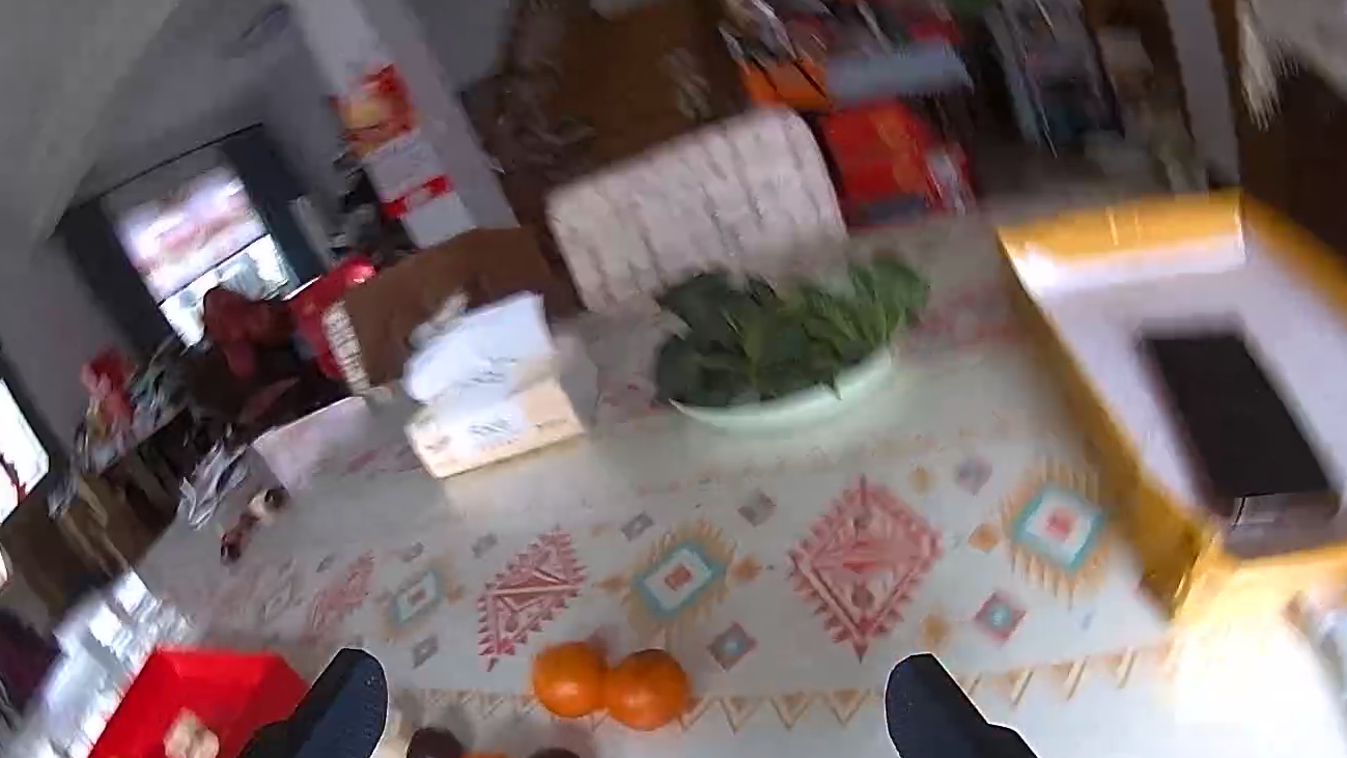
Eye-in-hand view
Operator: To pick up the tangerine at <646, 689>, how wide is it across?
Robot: 3.3 cm.
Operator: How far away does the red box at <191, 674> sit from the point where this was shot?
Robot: 42.7 cm.
